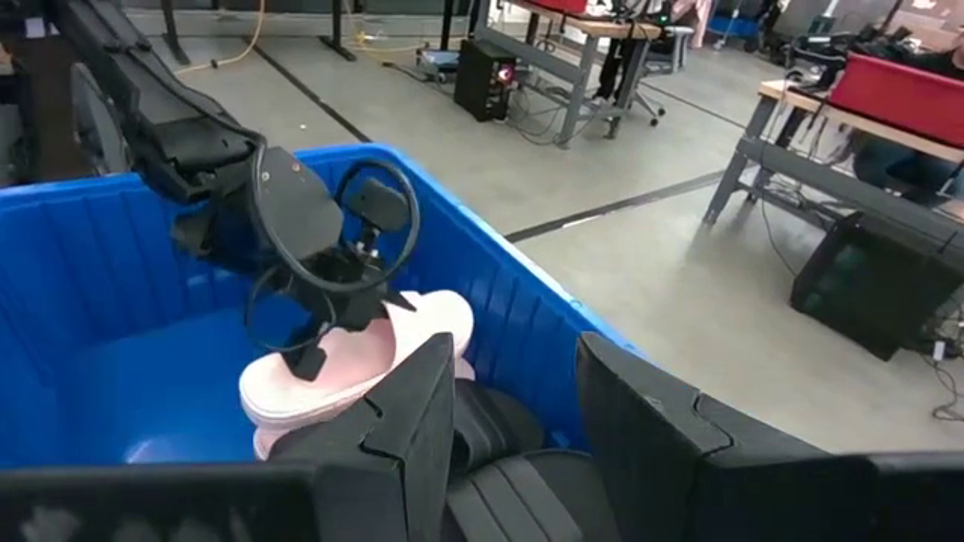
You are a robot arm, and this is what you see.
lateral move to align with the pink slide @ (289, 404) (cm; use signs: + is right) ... -17.2
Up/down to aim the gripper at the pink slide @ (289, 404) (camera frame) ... down
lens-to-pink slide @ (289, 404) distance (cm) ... 41.9
